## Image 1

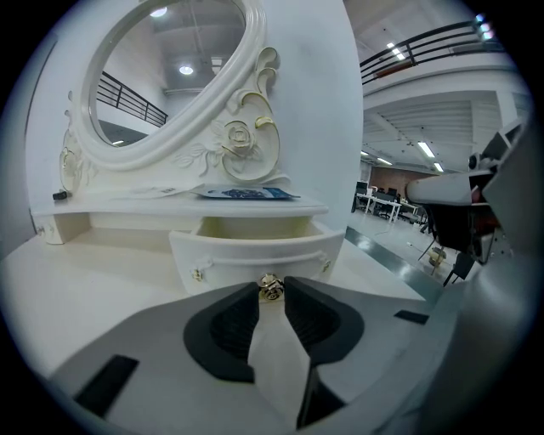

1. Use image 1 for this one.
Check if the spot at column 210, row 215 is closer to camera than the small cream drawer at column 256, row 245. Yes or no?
no
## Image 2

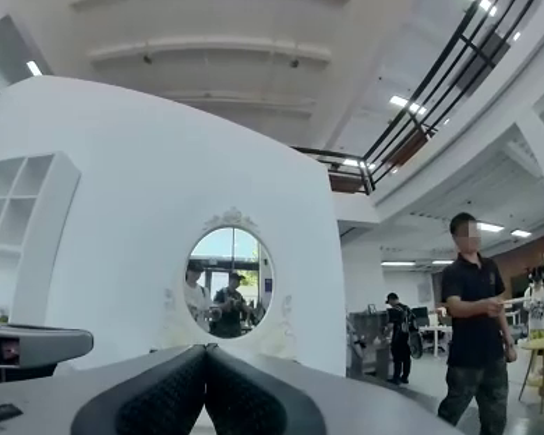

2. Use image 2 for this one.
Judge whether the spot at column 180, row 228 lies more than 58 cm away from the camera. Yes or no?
yes
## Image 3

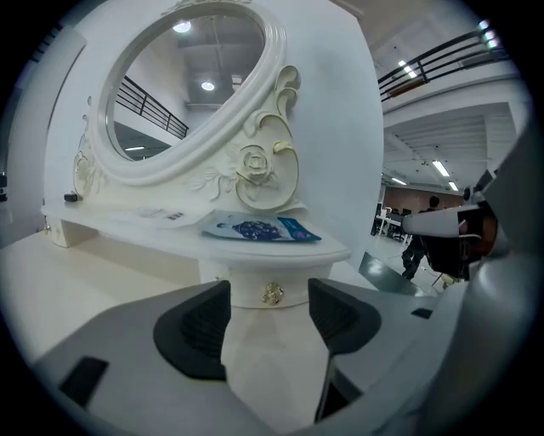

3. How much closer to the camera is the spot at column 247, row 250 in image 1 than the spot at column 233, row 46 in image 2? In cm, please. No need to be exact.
375 cm
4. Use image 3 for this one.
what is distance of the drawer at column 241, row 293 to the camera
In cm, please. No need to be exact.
~13 cm
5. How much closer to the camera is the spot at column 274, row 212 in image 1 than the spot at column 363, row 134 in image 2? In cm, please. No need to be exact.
520 cm
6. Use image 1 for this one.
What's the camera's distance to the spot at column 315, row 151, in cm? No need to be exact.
~32 cm
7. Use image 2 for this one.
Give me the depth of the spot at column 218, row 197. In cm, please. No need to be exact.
~117 cm
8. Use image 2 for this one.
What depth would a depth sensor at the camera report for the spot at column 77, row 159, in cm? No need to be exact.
~104 cm
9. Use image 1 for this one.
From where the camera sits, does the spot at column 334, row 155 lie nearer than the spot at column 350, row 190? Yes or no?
yes
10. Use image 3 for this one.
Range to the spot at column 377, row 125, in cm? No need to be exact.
~29 cm
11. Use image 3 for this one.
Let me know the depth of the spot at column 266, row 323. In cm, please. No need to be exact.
~13 cm
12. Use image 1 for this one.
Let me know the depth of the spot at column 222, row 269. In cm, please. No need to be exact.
~10 cm
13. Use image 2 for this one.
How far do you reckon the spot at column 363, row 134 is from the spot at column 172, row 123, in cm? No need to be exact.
~521 cm
